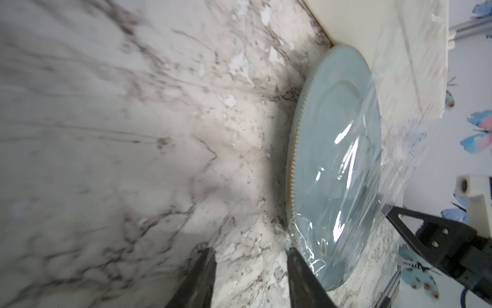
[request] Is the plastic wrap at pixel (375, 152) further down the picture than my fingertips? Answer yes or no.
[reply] no
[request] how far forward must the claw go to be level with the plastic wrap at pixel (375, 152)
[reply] about 157 millimeters
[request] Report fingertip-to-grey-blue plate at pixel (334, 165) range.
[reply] about 119 millimeters
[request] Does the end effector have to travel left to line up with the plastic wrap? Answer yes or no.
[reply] no
